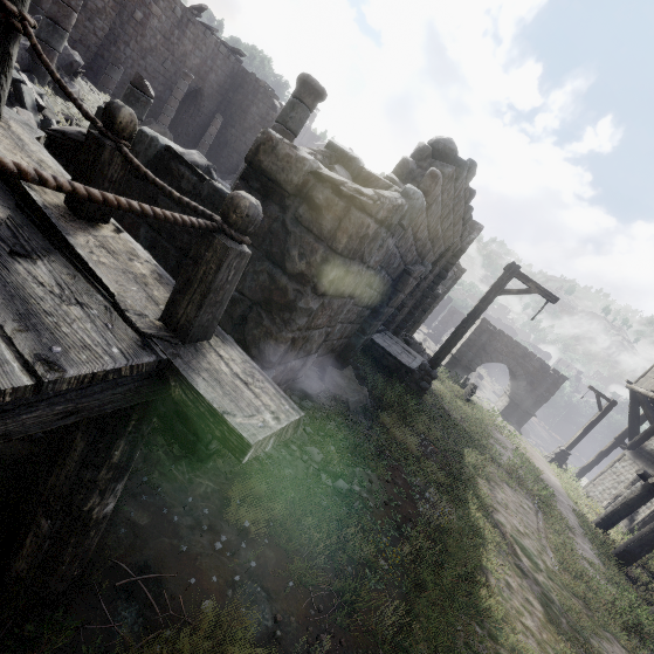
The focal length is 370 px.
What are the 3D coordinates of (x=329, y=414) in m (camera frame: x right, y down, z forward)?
(0.05, 1.57, 6.76)

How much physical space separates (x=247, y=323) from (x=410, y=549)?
341 centimetres

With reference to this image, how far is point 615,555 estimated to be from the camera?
410 inches

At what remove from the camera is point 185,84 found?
1985 cm

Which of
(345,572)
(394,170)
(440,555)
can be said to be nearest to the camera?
(345,572)

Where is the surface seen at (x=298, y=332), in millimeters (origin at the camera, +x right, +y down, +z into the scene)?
(-279, 56, 3769)

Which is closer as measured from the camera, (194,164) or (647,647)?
(194,164)

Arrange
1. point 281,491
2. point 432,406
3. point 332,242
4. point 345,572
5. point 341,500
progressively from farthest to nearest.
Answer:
1. point 432,406
2. point 341,500
3. point 281,491
4. point 345,572
5. point 332,242

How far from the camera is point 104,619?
2.41 metres

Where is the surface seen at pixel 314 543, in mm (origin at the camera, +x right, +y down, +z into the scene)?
(-127, 2199, 3849)

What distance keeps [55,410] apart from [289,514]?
3319mm

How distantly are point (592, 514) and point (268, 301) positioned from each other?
17221 mm

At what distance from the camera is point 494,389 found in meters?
60.4

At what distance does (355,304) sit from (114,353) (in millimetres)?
5440

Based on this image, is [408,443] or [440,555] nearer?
[440,555]

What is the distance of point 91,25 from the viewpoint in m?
17.3

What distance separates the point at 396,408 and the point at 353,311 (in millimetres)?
2995

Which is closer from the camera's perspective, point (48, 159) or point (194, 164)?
point (48, 159)

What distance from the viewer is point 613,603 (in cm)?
720

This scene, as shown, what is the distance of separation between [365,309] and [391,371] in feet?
16.1

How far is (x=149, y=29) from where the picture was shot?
19.5m

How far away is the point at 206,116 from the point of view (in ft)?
84.8

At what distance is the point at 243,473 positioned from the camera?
168 inches
